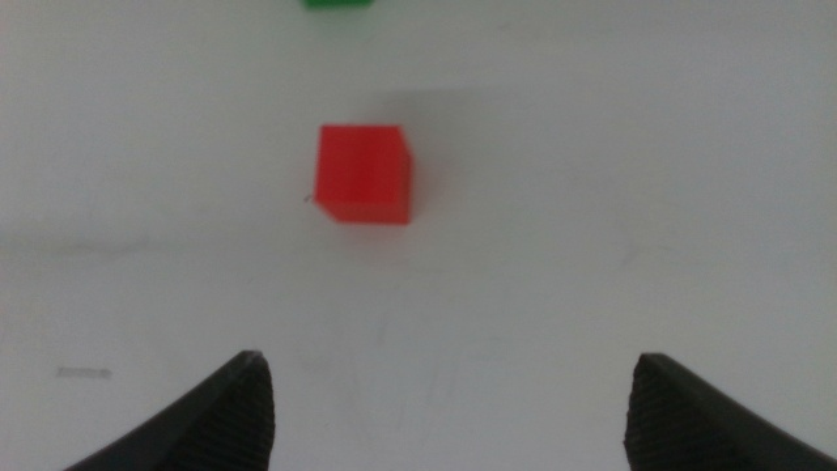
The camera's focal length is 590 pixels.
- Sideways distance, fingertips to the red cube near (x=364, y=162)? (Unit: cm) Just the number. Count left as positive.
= +3.9
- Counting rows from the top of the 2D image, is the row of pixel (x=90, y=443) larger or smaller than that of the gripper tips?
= larger
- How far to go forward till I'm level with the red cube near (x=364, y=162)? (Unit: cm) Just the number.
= 23.6
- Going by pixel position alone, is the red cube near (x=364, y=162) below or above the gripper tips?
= above
